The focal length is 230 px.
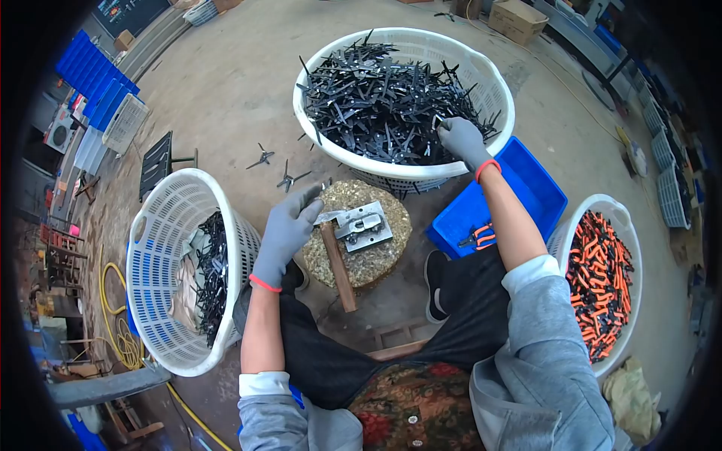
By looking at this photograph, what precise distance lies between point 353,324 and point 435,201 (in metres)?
0.53

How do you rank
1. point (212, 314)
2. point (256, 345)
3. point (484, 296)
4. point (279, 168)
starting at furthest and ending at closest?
point (279, 168), point (212, 314), point (484, 296), point (256, 345)

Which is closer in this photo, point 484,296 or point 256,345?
point 256,345

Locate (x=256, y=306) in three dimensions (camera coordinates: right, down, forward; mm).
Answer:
(-153, 99, 281)

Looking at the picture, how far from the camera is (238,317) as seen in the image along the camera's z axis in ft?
1.07

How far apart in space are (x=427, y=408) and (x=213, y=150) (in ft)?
4.58

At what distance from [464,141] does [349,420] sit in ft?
1.48

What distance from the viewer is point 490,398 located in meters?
0.16

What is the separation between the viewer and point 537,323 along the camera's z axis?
206mm

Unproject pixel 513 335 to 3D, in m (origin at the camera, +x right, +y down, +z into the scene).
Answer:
(0.188, 0.131, 0.237)

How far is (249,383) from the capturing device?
0.842 feet

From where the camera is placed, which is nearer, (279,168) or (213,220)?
(213,220)

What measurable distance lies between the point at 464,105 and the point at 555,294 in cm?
67.8

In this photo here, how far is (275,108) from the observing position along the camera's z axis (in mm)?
994

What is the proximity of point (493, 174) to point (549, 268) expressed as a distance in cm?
16.6

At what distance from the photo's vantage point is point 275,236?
0.969 feet

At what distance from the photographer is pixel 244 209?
0.89 metres

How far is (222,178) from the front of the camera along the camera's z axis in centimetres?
94.7

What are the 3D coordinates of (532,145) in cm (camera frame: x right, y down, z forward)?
(80.4, -43.7, 85.7)

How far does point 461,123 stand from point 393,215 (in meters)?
0.24

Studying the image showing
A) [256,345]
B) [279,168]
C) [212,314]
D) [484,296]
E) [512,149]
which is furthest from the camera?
[279,168]

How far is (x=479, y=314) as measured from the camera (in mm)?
372
